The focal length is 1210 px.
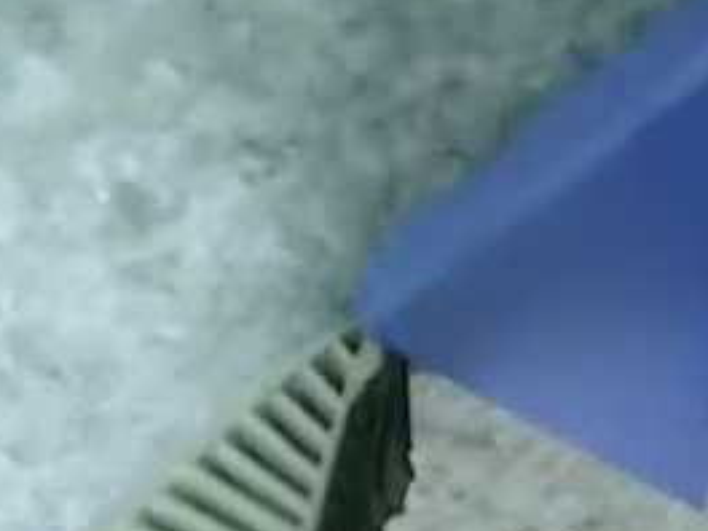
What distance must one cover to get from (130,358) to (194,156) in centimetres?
2.7

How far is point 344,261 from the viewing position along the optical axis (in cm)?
11.3

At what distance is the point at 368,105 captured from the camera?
100 mm

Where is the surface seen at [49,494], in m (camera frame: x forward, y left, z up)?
(0.139, 0.032, -0.024)

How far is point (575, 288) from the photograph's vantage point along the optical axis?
10.8cm

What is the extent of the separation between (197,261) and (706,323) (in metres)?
0.047

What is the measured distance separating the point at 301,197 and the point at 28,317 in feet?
0.097

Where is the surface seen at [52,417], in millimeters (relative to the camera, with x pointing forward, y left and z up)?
(129, 30, -15)

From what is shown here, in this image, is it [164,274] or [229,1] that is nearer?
[229,1]

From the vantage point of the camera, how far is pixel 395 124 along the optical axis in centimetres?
10.1

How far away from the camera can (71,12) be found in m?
0.094

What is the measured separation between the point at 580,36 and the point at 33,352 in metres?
0.061

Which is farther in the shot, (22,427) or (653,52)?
(22,427)

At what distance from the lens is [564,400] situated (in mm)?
119

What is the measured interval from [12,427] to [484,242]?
0.055m

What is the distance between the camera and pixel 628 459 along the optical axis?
125mm

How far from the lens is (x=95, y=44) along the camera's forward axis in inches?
3.79

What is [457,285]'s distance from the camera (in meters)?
0.108

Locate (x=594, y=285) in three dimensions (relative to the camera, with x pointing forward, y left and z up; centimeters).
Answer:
(10.8, -2.1, -0.2)
